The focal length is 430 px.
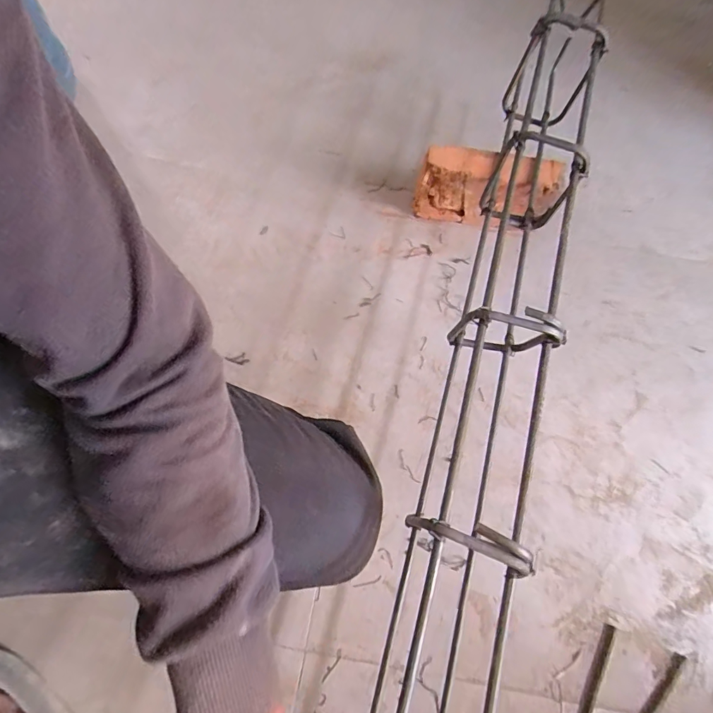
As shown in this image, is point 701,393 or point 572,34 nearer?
point 572,34

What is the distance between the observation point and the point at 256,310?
0.582 m

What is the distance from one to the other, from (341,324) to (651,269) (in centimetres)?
46.9

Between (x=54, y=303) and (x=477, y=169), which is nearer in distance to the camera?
(x=54, y=303)

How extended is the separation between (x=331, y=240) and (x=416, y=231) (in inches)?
5.09

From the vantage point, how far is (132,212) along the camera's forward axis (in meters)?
0.204

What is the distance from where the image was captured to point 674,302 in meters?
0.617

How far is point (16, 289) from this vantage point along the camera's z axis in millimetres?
170

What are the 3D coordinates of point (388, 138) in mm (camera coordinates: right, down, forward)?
(52, -355, 690)

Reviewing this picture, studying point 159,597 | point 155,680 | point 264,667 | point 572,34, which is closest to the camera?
point 159,597

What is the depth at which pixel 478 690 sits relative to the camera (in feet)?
1.494

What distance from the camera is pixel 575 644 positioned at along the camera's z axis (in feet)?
1.559

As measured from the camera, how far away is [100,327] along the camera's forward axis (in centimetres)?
19.5

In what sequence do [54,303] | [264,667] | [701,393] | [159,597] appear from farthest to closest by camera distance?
[701,393], [264,667], [159,597], [54,303]

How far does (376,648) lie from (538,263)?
1.754 feet

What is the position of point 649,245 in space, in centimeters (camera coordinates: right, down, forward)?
(44.8, -17.0, 64.9)

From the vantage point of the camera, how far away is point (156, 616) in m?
0.224

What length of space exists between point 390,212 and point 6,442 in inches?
21.42

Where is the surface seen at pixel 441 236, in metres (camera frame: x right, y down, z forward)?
(0.128, -0.180, 0.638)

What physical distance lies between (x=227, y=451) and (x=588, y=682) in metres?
0.492

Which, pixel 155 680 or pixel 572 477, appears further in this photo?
pixel 572 477

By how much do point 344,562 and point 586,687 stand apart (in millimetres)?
347

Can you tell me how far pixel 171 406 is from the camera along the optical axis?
227 mm
